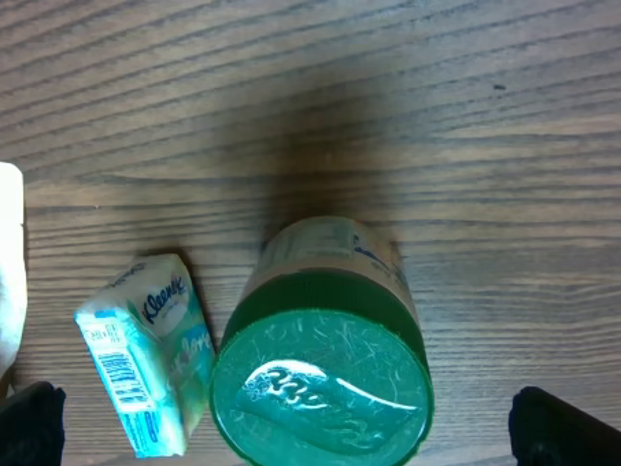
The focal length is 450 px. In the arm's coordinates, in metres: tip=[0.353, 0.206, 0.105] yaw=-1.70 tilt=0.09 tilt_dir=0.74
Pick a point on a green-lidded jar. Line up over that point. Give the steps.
Green-lidded jar: pixel (321, 389)
Where the gripper would land: (304, 339)
Offset right in the image ≈ 0.005 m
Offset up in the image ≈ -0.015 m
Image right, in the arm's axes = (cos(yaw), sin(yaw)) = (cos(-1.70), sin(-1.70)) = (-0.129, -0.992)
Image up, in the arm's axes = (-sin(yaw), cos(yaw)) = (0.992, -0.129)
Move = offset right · image right + offset up · image up = 0.005 · (-0.129, -0.992) + (-0.015) · (0.992, -0.129) = (-0.016, -0.003) m
Goal = tip + move = (0.353, 0.206) + (-0.016, -0.003) = (0.337, 0.203) m
Length of the move = √((-0.016)² + (-0.003)²) = 0.016 m
Lined up before the move (within 0.02 m)? 0.016 < 0.02, so yes
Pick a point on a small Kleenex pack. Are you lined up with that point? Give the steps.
Small Kleenex pack: pixel (141, 317)
Where the gripper would land: (304, 339)
Offset right in the image ≈ -0.065 m
Offset up in the image ≈ -0.021 m, after correcting for the viewing angle (in raw pixels, the point is above the landing spot)
Image right, in the arm's axes = (cos(yaw), sin(yaw)) = (cos(-1.70), sin(-1.70)) = (-0.129, -0.992)
Image up, in the arm's axes = (-sin(yaw), cos(yaw)) = (0.992, -0.129)
Move = offset right · image right + offset up · image up = -0.065 · (-0.129, -0.992) + (-0.021) · (0.992, -0.129) = (-0.012, 0.067) m
Goal = tip + move = (0.353, 0.206) + (-0.012, 0.067) = (0.341, 0.273) m
Length of the move = √((-0.012)² + 0.067²) = 0.068 m
Lined up (within 0.02 m)? 0.068 ≥ 0.02, so no
